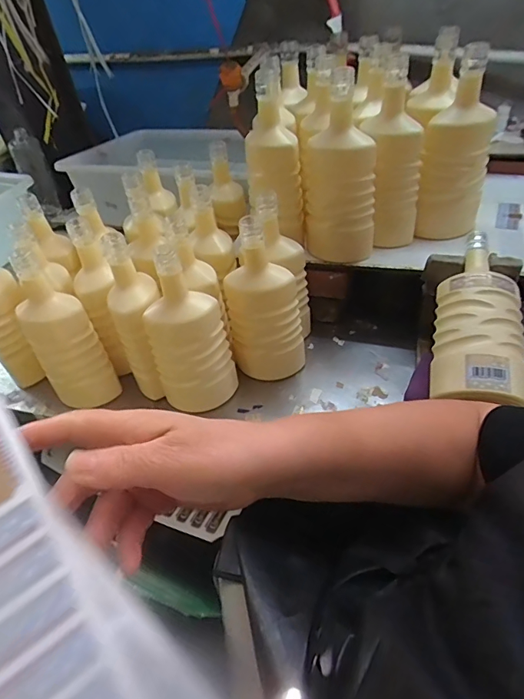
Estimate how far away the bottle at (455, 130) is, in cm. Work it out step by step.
Opposite edges: (478, 42), (438, 240)
True span: about 29.4 cm
Span in pixels = sqrt((478 - 438)^2 + (240 - 42)^2) = 202 px
Focal length: about 440 px
Distance from the camera = focal length * true span / span in pixels = 440 * 29.4 / 202 = 64.0 cm
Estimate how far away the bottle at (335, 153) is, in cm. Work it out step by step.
Opposite edges: (339, 66), (339, 264)
True span: about 28.1 cm
Span in pixels = 264 - 66 = 198 px
Distance from the camera = focal length * true span / span in pixels = 440 * 28.1 / 198 = 62.4 cm
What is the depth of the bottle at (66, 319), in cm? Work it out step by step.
Opposite edges: (17, 249), (100, 406)
True span: about 25.0 cm
Span in pixels = sqrt((100 - 17)^2 + (406 - 249)^2) = 178 px
Distance from the camera = focal length * true span / span in pixels = 440 * 25.0 / 178 = 61.8 cm
